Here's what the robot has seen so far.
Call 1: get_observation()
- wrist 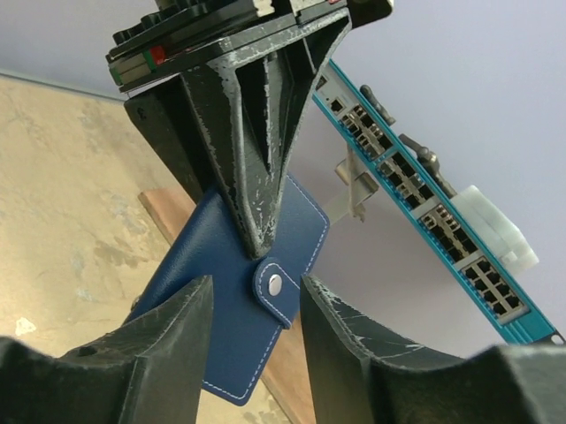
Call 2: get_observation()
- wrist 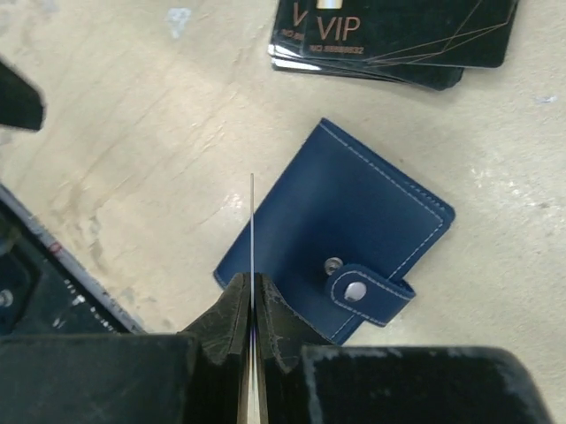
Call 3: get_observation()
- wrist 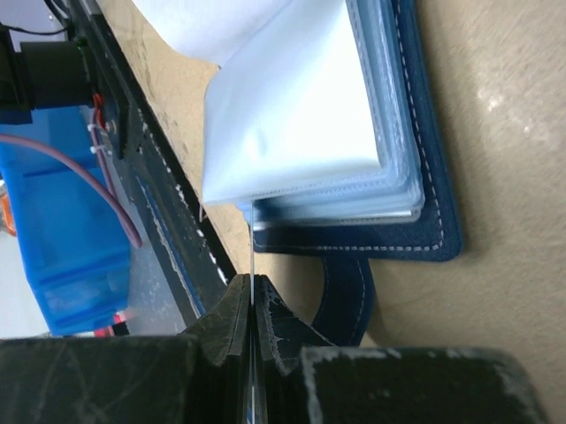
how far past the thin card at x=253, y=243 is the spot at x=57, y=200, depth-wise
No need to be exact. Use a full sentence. Compared with the thin card at x=253, y=243, the spot at x=57, y=200 is farther from the lens by 29 cm.
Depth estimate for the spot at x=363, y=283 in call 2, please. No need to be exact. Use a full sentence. The camera sees the spot at x=363, y=283 in call 2 at a depth of 17 cm.
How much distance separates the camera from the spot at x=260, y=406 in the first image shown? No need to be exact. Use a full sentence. Measured from the camera, the spot at x=260, y=406 in the first image shown is 48 cm away.
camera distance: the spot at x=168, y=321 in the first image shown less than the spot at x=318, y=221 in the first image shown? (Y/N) Y.
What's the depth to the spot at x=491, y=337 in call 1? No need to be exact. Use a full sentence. Judging by eye, the spot at x=491, y=337 in call 1 is 67 cm from the camera.
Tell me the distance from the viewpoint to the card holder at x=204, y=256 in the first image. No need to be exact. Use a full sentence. The distance from the camera to the card holder at x=204, y=256 in the first image is 15 cm.
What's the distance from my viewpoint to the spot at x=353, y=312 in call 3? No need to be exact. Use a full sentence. The camera's distance to the spot at x=353, y=312 in call 3 comes out to 13 cm.
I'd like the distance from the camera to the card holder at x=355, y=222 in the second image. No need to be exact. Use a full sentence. The photo places the card holder at x=355, y=222 in the second image at a depth of 18 cm.
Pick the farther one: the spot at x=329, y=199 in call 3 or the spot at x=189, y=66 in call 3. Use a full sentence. Of the two, the spot at x=329, y=199 in call 3 and the spot at x=189, y=66 in call 3, the farther is the spot at x=189, y=66 in call 3.
